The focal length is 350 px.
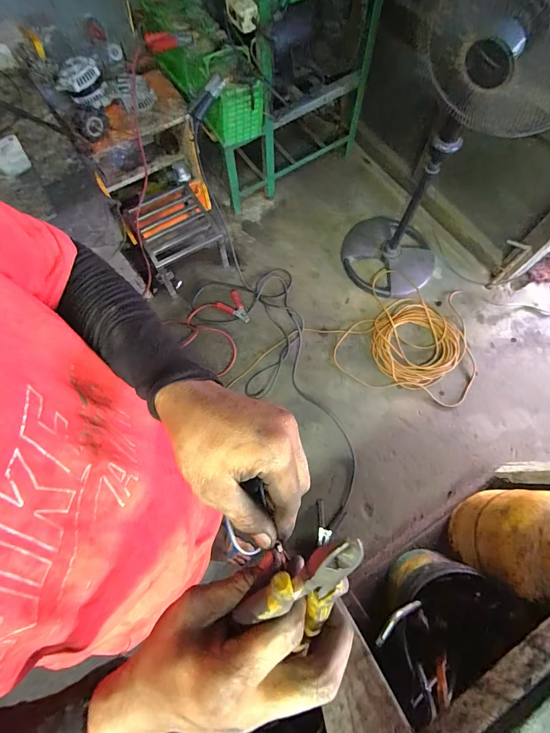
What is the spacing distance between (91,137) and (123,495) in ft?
4.782

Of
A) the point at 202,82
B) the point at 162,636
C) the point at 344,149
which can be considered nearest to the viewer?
the point at 162,636

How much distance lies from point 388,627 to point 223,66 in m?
1.742

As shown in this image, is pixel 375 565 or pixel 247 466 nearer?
pixel 247 466

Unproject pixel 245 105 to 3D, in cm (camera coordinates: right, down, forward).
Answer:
(-10.7, -94.3, 127.1)

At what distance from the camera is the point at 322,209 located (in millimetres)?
1788

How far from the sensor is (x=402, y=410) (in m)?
1.435

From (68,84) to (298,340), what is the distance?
1248mm

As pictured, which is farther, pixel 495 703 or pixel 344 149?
pixel 344 149

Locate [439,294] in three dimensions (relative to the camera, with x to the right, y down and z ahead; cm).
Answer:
(76.3, -33.6, 162.6)

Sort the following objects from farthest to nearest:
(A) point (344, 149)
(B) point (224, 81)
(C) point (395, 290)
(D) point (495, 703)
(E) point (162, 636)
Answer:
1. (A) point (344, 149)
2. (C) point (395, 290)
3. (B) point (224, 81)
4. (D) point (495, 703)
5. (E) point (162, 636)

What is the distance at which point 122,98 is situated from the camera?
1.301m

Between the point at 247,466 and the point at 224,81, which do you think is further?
the point at 224,81

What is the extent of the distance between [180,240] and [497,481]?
1.597 m

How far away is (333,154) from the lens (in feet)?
5.916

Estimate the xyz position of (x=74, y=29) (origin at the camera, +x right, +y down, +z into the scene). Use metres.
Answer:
(-0.776, -1.301, 1.358)

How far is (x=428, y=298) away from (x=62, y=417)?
5.467ft

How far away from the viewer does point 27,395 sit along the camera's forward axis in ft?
0.715

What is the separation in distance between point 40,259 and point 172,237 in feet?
4.615

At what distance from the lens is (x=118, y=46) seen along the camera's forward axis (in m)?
1.402

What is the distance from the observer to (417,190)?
1.633m

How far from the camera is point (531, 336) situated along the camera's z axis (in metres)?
1.562

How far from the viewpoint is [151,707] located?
0.696 ft
